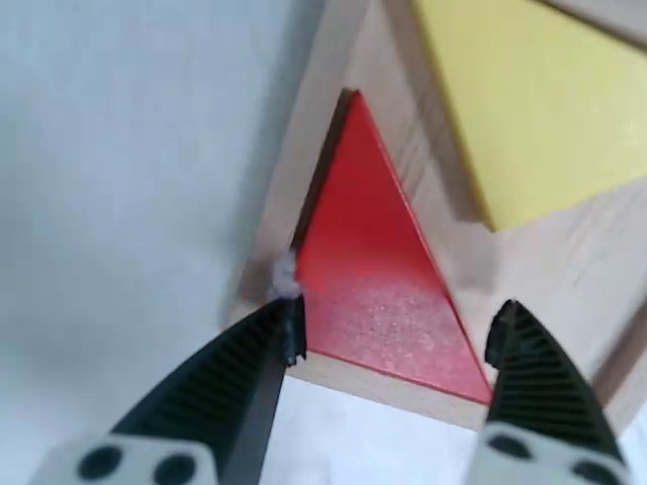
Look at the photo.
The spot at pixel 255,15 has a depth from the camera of 4.7 inches.
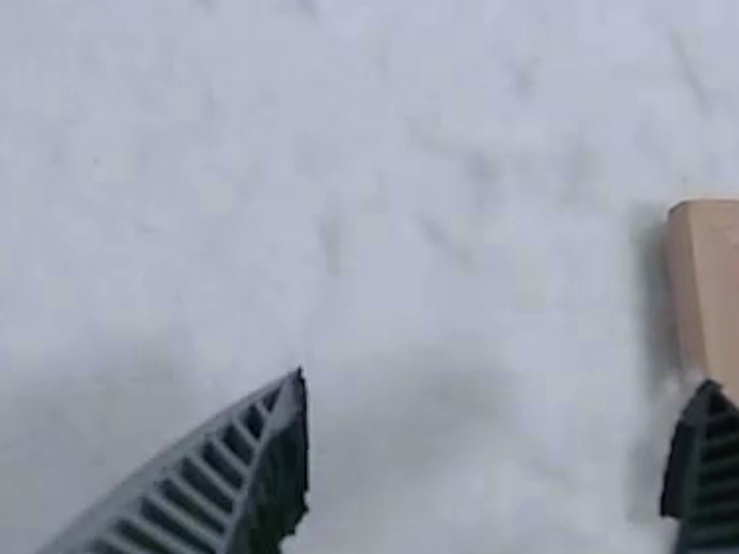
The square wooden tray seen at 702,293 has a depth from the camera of 5.6 inches.
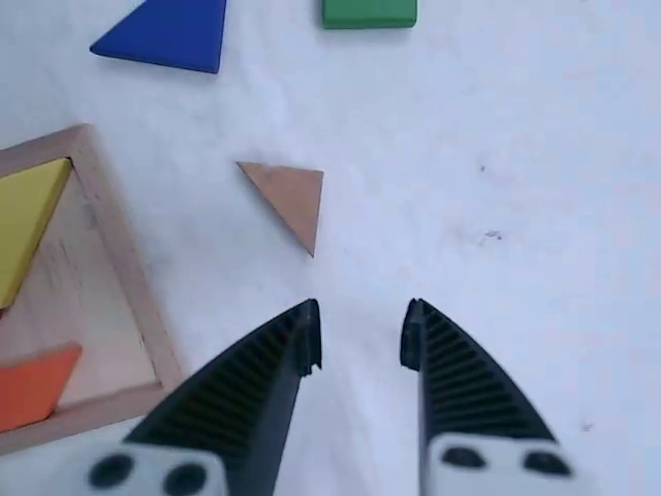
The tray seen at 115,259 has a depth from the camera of 7.8 inches.
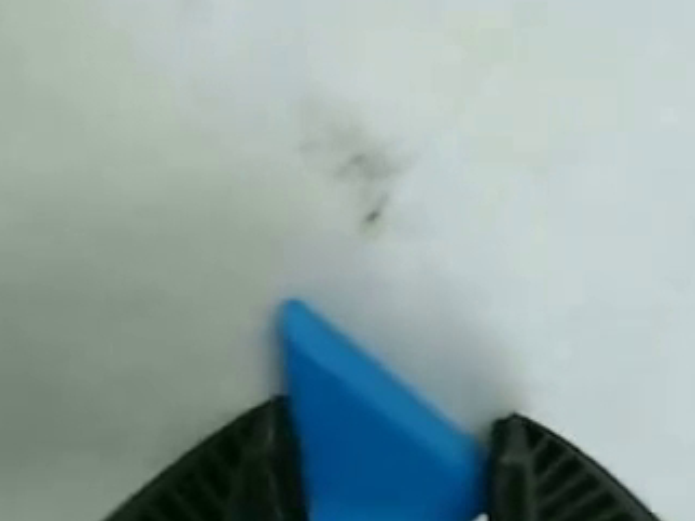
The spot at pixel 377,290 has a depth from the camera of 5.3 inches.
